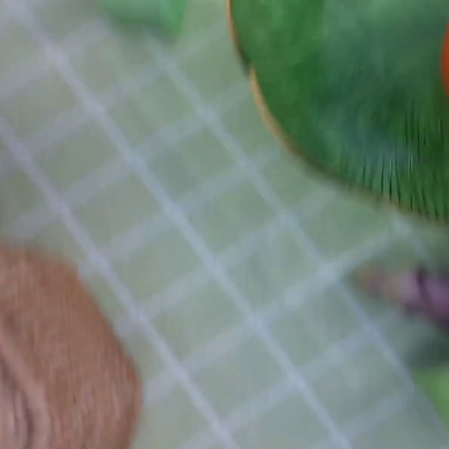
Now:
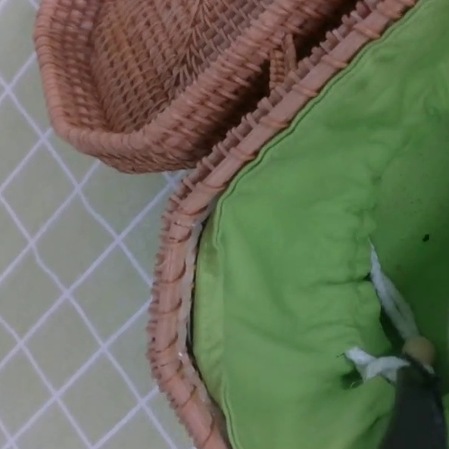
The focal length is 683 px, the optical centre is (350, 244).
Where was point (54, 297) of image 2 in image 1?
out of view
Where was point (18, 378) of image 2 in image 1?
out of view
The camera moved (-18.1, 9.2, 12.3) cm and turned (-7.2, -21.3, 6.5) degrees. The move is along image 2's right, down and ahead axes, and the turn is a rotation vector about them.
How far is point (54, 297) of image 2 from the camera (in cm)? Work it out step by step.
Same point in image 1: out of view, so can't triangulate
Depth by eye ≈ 41.6 cm
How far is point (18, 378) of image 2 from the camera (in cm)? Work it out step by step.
Same point in image 1: out of view, so can't triangulate
Depth by eye ≈ 42.8 cm
